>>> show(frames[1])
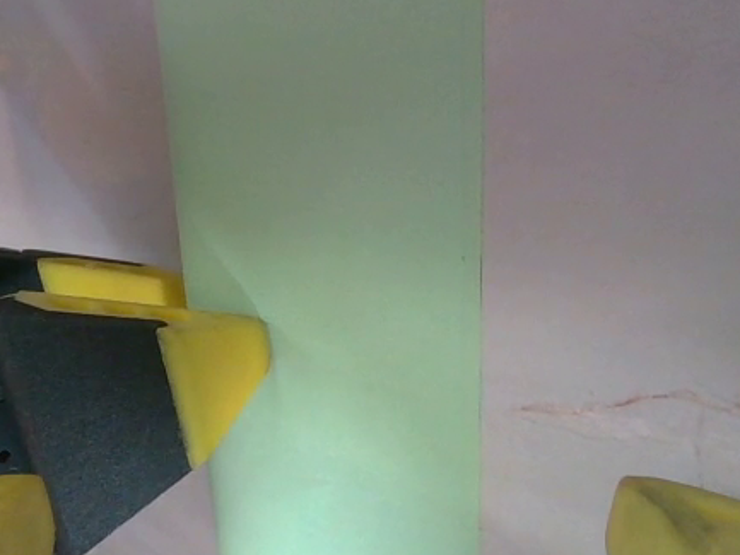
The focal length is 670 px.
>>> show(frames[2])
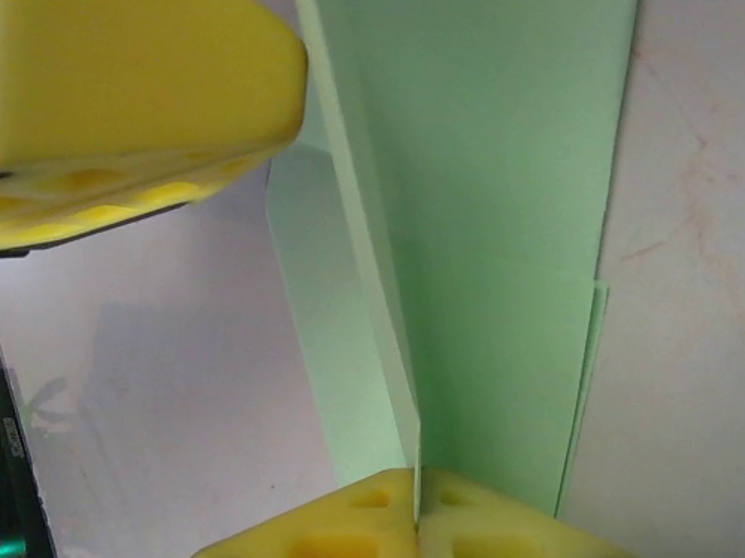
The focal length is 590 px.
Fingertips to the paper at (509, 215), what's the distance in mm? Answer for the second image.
I'd put it at 48 mm.
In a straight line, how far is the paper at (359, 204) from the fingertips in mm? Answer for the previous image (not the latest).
My estimate: 88 mm.
